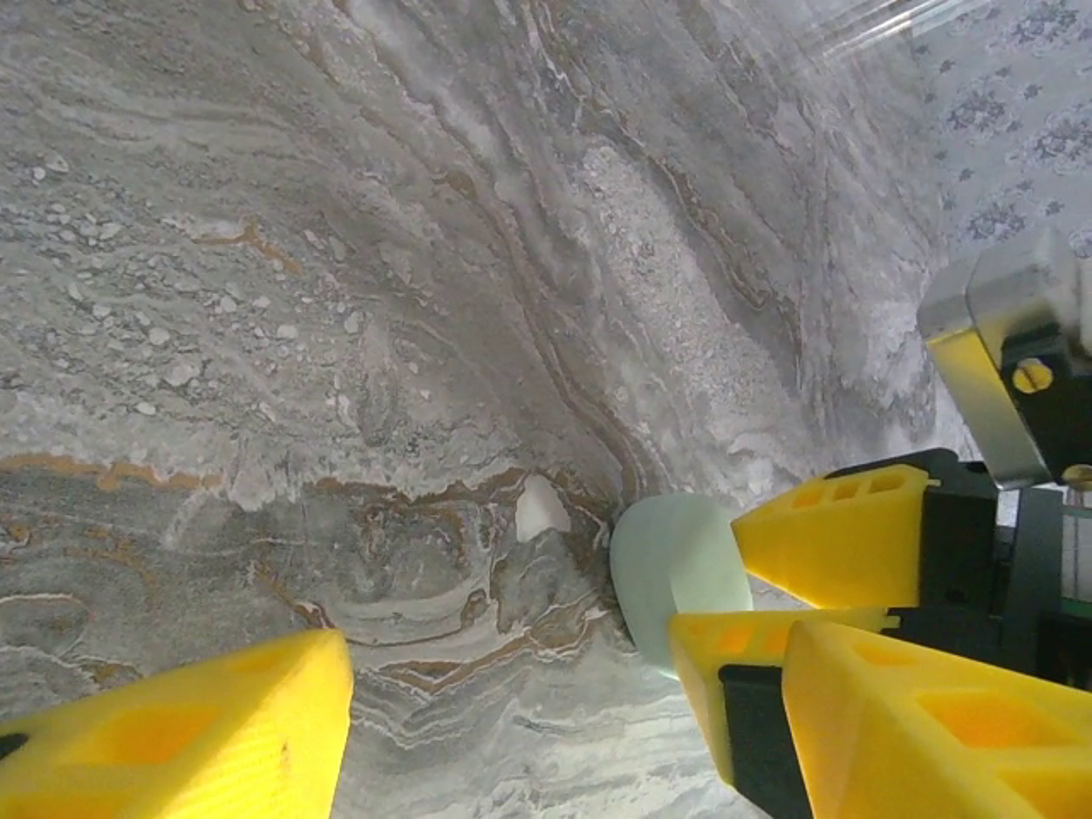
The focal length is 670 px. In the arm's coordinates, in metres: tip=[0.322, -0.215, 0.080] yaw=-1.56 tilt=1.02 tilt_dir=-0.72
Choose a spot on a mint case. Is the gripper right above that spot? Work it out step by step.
Mint case: pixel (674, 572)
Going straight down, the gripper lands at: (327, 634)
Offset right in the image ~ 0.097 m
Offset up in the image ~ 0.013 m
Image right, in the arm's axes = (cos(yaw), sin(yaw)) = (cos(-1.56), sin(-1.56)) = (0.011, -1.000)
Image up, in the arm's axes = (-sin(yaw), cos(yaw)) = (1.000, 0.011)
Move = offset right * image right + offset up * image up = 0.097 * (0.011, -1.000) + 0.013 * (1.000, 0.011) = (0.014, -0.097) m
Goal = tip + move = (0.322, -0.215) + (0.014, -0.097) = (0.336, -0.312) m
Length of the move = sqrt(0.014**2 + (-0.097)**2) = 0.098 m
Lined up (within 0.02 m)? 0.098 >= 0.02, so no
